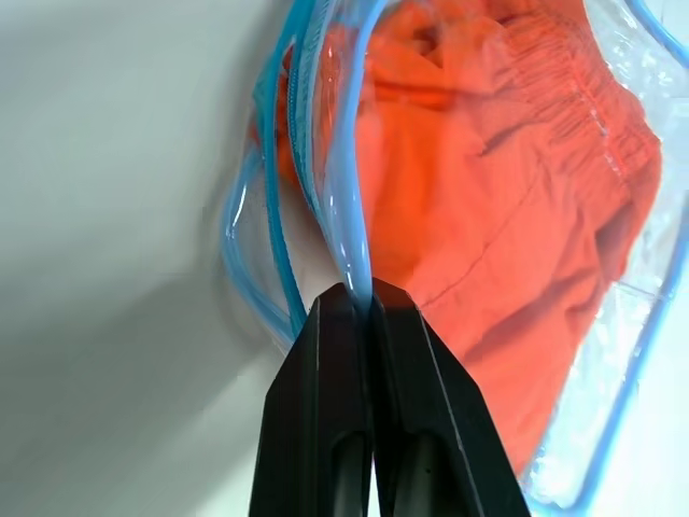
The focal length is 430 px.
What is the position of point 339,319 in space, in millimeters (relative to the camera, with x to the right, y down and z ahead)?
(0, 11, 73)

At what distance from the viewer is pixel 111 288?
11.7 centimetres

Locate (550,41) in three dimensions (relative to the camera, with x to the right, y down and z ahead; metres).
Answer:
(0.091, -0.092, 0.180)

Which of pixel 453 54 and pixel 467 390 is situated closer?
pixel 467 390

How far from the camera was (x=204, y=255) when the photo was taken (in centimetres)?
13.0

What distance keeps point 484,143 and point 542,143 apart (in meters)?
0.03

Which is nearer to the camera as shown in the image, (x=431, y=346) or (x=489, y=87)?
(x=431, y=346)

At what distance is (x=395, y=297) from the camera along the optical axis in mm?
80

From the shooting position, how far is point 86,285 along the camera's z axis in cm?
11.4

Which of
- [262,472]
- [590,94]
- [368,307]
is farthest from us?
[590,94]

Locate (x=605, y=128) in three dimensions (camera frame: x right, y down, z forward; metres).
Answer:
(0.120, -0.058, 0.189)

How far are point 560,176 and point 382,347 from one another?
0.14 metres

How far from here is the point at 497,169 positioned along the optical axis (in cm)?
15.5

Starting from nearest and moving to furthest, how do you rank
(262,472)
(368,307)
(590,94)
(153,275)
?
(262,472) < (368,307) < (153,275) < (590,94)

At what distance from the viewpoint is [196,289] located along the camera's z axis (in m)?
0.13

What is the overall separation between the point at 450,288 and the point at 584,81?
0.409 feet

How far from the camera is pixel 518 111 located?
0.17 m

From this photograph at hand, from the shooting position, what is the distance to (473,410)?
0.06 m

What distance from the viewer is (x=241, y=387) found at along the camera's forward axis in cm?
13.0

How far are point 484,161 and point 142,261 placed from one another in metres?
0.12

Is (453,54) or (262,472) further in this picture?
(453,54)

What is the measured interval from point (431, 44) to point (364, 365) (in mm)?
128

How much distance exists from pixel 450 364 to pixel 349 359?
1.7 centimetres
